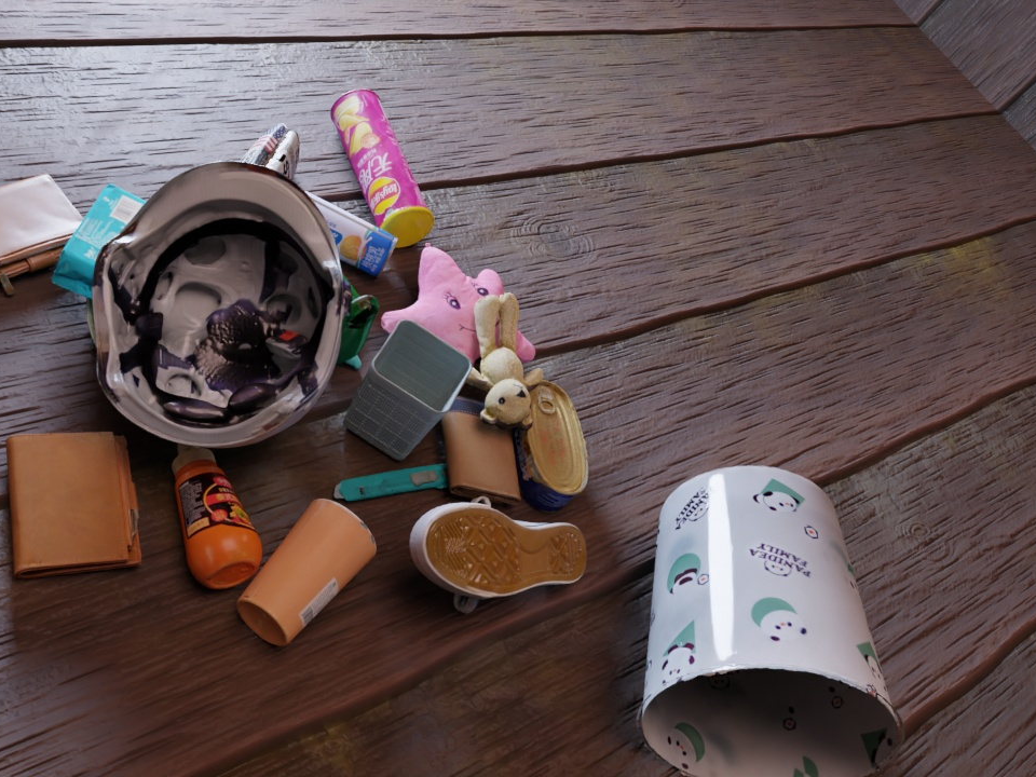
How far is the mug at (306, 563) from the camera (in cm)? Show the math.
Opposite edges: (355, 514), (257, 635)
Actual size across the view: about 14.2 cm
Apparent size = sqrt((355 - 257)^2 + (635 - 514)^2) = 156 px
Focal length: about 990 px
Distance = focal length * actual size / apparent size = 990 * 14.2 / 156 = 90.1 cm
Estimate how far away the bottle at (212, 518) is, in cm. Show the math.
Opposite edges: (200, 447), (225, 589)
Actual size across the view: about 13.2 cm
Apparent size = sqrt((225 - 200)^2 + (589 - 447)^2) = 144 px
Distance = focal length * actual size / apparent size = 990 * 13.2 / 144 = 90.8 cm
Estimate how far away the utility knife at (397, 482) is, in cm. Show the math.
Opposite edges: (334, 491), (446, 476)
Actual size across the view: about 11.9 cm
Apparent size = sqrt((446 - 334)^2 + (491 - 476)^2) = 113 px
Distance = focal length * actual size / apparent size = 990 * 11.9 / 113 = 104.3 cm
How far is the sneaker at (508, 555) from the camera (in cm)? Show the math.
Opposite edges: (419, 570), (576, 526)
Actual size across the view: about 16.1 cm
Apparent size = sqrt((576 - 419)^2 + (570 - 526)^2) = 163 px
Distance = focal length * actual size / apparent size = 990 * 16.1 / 163 = 97.8 cm
